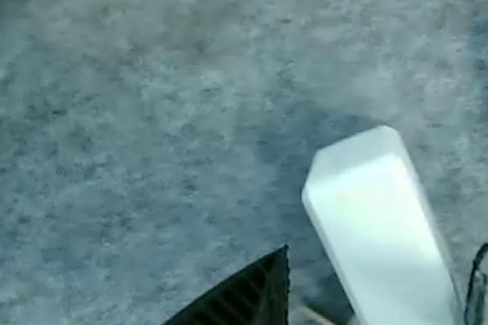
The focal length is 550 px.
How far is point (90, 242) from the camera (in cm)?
15.8
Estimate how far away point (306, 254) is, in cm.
15.6
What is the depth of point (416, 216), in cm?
13.3
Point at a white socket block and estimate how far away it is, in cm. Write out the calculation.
Pixel: (363, 198)
Endpoints: (341, 279), (441, 238)
Span in the image = √((441 - 341)² + (279 - 238)²) = 108 px
Real span ≈ 2.7 cm
Depth = focal length × real span / span in the image = 550 × 2.7 / 108 = 13.8 cm
